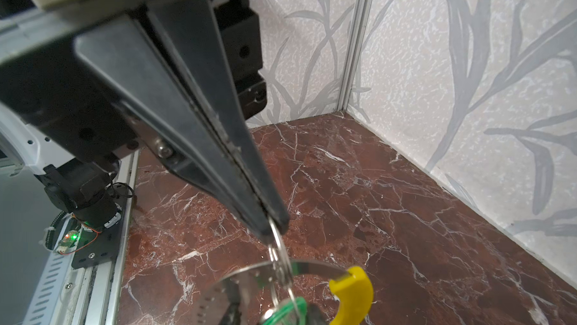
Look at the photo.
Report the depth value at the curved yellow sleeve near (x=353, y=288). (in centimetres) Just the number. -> 9.8
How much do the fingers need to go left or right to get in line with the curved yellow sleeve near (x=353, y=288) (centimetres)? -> right: 3.9
